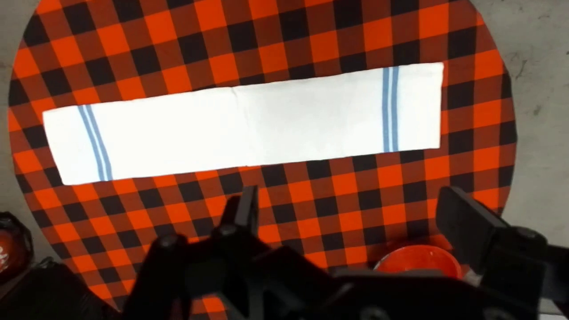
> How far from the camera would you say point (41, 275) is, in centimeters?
146.0 centimeters
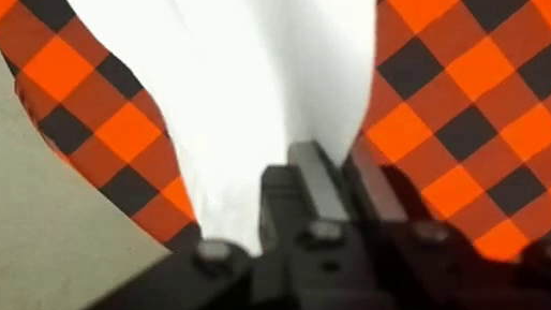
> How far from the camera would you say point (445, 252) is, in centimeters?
13.0 centimeters
